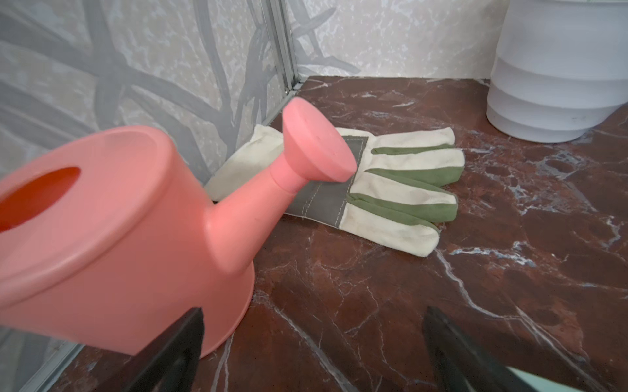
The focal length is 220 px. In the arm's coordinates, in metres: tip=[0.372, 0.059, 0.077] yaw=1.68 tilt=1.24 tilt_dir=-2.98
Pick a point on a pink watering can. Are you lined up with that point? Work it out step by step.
Pink watering can: at (118, 237)
Where the gripper would land if lowered vertically: (326, 354)
Gap right in the picture ~ -0.066 m
Gap up in the picture ~ 0.016 m
Picture right, in the arm's axes = (cos(yaw), sin(yaw)) = (cos(1.68), sin(1.68)) = (-0.109, 0.994)
Picture up, in the arm's axes = (-sin(yaw), cos(yaw)) = (-0.994, -0.109)
Move = gap right * picture right + gap up * picture up = -0.066 * (-0.109, 0.994) + 0.016 * (-0.994, -0.109) = (-0.009, -0.067) m
Goal = tip + move = (0.372, 0.059) + (-0.009, -0.067) = (0.363, -0.008) m
Distance to move = sqrt((-0.009)**2 + (-0.067)**2) = 0.068 m
Lined up (within 0.02 m)? 0.068 >= 0.02, so no
